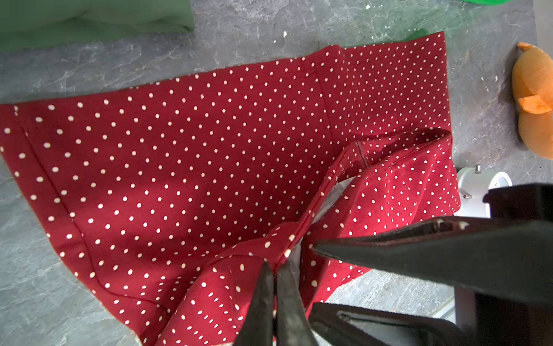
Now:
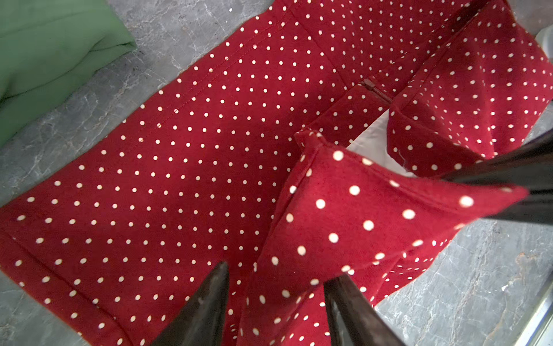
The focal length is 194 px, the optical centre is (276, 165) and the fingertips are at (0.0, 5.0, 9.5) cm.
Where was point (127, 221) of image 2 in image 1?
[125, 161]
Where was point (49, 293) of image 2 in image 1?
[37, 192]
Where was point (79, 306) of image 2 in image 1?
[57, 213]
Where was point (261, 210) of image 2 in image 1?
[234, 201]
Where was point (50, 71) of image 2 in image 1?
[119, 19]
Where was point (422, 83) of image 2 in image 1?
[392, 165]
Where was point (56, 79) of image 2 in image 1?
[117, 23]
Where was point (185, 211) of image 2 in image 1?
[176, 176]
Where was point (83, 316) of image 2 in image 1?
[58, 222]
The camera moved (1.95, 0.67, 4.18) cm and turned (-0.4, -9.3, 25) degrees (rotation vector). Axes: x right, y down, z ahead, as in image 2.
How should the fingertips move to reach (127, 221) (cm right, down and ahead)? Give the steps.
In image 1: (125, 161)
Lens distortion: small
With the camera's turn undone = (125, 161) rotated by (0.4, 9.3, -25) degrees = (180, 212)
Parallax in x = 180 - 127 = 53 px
Pixels from centre = 180 - 276 = -96 px
Depth = (focal length * move right - pixels from centre * move ahead) / parallax = (194 * 1.95 - (-96) * 4.18) / 53 = (378.3 - (-401.28)) / 53 = 779.58 / 53 = 14.7 cm
Right of the camera: about -11.3 cm
Down from the camera: about 4.0 cm
From the fingertips = (right, down, depth) - fingertips = (-11.3, 4.0, 14.7) - (0.0, 5.0, 9.5) = (-11.3, -1.0, 5.2) cm
Between the fingers? no
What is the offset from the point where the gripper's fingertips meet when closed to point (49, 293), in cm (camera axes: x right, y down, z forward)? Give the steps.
In image 1: (37, 192)
Lens distortion: small
With the camera's turn undone = (37, 192) rotated by (0.4, 9.3, -25) degrees = (130, 264)
Parallax in x = 130 - 49 = 81 px
Pixels from centre = 130 - 276 = -146 px
Depth = (focal length * move right - pixels from centre * move ahead) / parallax = (194 * 1.95 - (-146) * 4.18) / 81 = (378.3 - (-610.28)) / 81 = 988.58 / 81 = 12.2 cm
Right of the camera: about -14.3 cm
Down from the camera: about 7.6 cm
From the fingertips = (right, down, depth) - fingertips = (-14.3, 7.6, 12.2) - (0.0, 5.0, 9.5) = (-14.3, 2.6, 2.7) cm
Between the fingers? no
